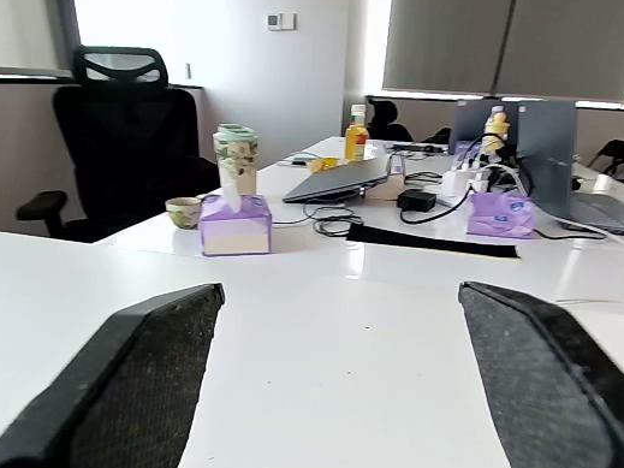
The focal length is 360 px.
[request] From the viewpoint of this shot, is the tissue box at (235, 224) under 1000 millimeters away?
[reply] Yes
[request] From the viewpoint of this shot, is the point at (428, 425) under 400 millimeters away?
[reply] Yes
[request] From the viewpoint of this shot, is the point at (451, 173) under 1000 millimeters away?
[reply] Yes
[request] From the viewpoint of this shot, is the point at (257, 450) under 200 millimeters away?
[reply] No
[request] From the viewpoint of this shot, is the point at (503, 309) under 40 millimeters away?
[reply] No
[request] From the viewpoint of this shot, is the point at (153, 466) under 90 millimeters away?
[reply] Yes
